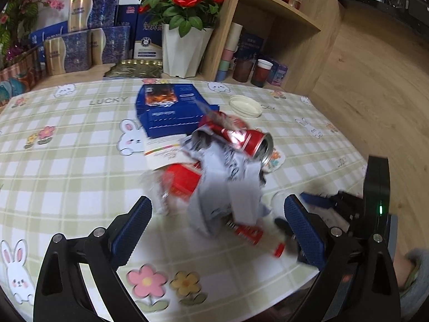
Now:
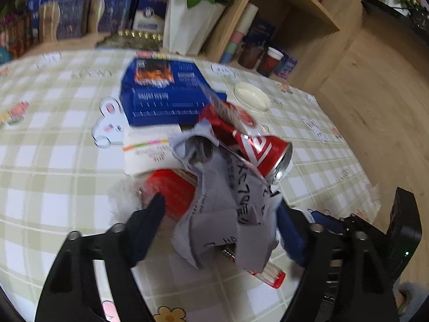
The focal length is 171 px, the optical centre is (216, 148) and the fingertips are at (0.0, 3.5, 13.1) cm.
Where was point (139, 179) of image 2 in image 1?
[159, 171]
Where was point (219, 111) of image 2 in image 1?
[211, 117]
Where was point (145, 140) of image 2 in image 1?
[160, 145]
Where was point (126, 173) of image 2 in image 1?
[148, 170]
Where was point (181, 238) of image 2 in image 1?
[194, 209]
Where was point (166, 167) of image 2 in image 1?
[178, 162]
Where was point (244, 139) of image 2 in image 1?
[229, 134]
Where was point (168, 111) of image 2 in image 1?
[176, 124]
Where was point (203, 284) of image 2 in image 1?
[213, 252]
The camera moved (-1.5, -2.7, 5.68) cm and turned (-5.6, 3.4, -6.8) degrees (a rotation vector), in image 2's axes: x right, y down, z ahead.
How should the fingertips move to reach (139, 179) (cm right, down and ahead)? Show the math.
Match in image 1: (159, 171)
Lens distortion: small
With the camera's turn undone = (159, 171) rotated by (5.6, -3.4, 6.8) degrees = (147, 147)
Parallax in y = 147 - 179 = -32 px
Pixels from centre = 147 - 148 = -1 px
Depth = (focal length * move down - pixels from centre * move ahead) / parallax = (171 * (-2.7) - (-1) * 5.68) / (-32) = (-461.7 - (-5.68)) / (-32) = -456.02 / (-32) = 14.3 cm
Right of the camera ≈ -7.0 cm
Down from the camera ≈ 2.8 cm
Offset = (right, down, depth) - fingertips = (-7.0, 2.8, 14.3) - (0.0, 3.5, 13.1) = (-7.0, -0.7, 1.2) cm
Between the fingers? no
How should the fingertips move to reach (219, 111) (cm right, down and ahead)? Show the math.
Match in image 1: (211, 117)
Lens distortion: small
With the camera's turn undone = (211, 117) rotated by (5.6, -3.4, 6.8) degrees = (205, 98)
Parallax in x = 205 - 219 = -14 px
Pixels from centre = 205 - 216 = -11 px
Depth = (focal length * move right - pixels from centre * move ahead) / parallax = (171 * (-1.5) - (-11) * 5.68) / (-14) = (-256.5 - (-62.48)) / (-14) = -194.02 / (-14) = 13.9 cm
Right of the camera = (x - centre x) * depth / focal length = (219 - 216) * 13.9 / 171 = 0.2 cm
Down from the camera = (y - centre y) * depth / focal length = (111 - 148) * 13.9 / 171 = -3.0 cm
Offset = (right, down, depth) - fingertips = (0.2, -3.0, 13.9) - (0.0, 3.5, 13.1) = (0.2, -6.5, 0.8) cm
Between the fingers? no
